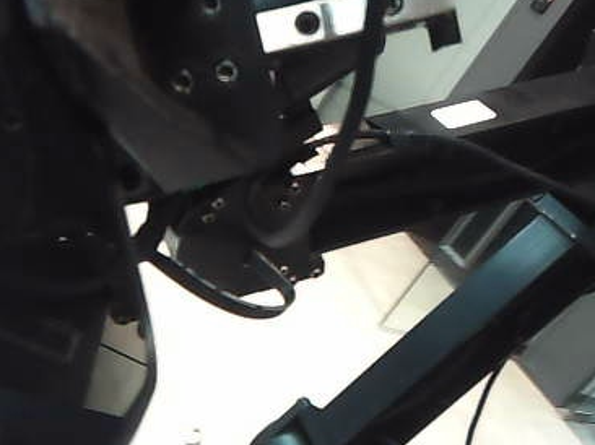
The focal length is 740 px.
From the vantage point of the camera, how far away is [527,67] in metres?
3.404

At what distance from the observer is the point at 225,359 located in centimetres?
209.9

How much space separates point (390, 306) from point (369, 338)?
1.302 ft

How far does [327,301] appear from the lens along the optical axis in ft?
9.271

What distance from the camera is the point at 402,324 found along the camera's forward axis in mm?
3025

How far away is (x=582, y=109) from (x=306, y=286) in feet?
8.131

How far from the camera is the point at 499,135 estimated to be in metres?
0.333

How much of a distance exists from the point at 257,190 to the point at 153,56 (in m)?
0.120

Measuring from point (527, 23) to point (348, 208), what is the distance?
3.379m

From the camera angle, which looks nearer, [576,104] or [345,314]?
[576,104]

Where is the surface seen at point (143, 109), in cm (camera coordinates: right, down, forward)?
(-3.0, -2.2, 14.3)

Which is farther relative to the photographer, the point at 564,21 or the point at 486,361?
the point at 564,21

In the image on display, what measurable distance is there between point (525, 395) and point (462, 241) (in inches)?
31.12

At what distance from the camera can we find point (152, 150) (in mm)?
148

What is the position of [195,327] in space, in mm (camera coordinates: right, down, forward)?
(-297, 307, 2145)

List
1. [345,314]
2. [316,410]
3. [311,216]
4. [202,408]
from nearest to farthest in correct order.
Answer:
[311,216] → [316,410] → [202,408] → [345,314]

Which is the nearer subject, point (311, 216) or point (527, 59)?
point (311, 216)

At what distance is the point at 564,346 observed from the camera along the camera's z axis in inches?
118.43

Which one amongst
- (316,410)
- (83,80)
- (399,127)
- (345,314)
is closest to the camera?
(83,80)

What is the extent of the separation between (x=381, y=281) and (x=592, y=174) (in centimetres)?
294.7

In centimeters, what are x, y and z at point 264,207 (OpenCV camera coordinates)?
(-1.3, -0.6, 27.9)

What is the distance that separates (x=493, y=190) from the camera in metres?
0.340

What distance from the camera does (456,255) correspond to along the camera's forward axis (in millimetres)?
3473
